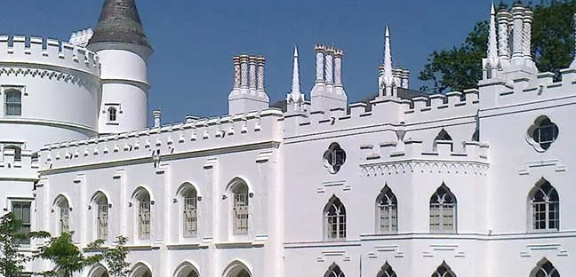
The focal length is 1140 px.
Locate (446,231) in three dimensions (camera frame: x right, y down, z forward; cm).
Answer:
(484, 284, 3471)

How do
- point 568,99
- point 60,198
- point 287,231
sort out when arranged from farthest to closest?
1. point 60,198
2. point 287,231
3. point 568,99

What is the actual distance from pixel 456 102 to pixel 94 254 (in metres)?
17.3

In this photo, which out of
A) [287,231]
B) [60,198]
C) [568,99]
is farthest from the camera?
[60,198]

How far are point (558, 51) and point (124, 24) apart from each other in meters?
22.2

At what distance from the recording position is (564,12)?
59698 mm

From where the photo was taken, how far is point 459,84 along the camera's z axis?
204ft

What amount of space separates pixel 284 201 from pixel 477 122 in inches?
332

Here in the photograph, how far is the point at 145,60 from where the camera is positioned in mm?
55492

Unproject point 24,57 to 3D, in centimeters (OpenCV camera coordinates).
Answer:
(-1141, -353, 5019)

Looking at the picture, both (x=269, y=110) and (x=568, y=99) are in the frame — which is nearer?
(x=568, y=99)

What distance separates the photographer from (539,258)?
33.9 meters

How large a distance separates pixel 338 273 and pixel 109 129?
18679 millimetres

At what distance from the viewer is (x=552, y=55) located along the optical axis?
5893cm

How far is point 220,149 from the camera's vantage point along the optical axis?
43.4 meters

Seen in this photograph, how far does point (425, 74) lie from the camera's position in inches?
2568

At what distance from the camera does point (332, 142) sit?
39.9 metres

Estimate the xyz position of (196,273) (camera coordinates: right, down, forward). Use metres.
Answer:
(-3.50, 5.18, 44.23)

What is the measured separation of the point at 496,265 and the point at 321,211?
23.9 ft

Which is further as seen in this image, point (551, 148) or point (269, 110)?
point (269, 110)

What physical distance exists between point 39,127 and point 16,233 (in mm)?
7592

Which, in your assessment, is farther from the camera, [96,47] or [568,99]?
[96,47]

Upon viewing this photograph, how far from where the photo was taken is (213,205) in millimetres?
43373
